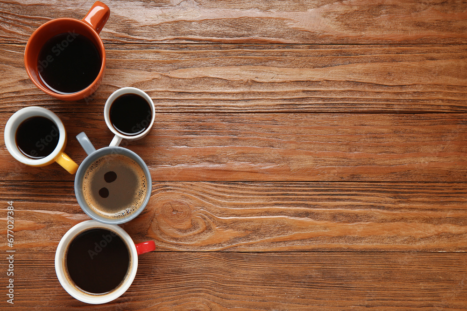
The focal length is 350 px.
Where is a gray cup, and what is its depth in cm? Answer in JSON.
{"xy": [107, 158], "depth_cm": 39.1}
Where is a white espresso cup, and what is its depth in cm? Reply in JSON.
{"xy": [93, 256], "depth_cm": 39.4}
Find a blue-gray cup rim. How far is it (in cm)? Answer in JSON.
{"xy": [94, 158], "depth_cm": 38.1}
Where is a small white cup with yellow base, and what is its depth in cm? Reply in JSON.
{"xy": [40, 141], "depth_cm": 39.0}
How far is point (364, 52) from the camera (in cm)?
42.6
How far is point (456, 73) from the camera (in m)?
0.428
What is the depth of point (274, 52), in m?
0.421
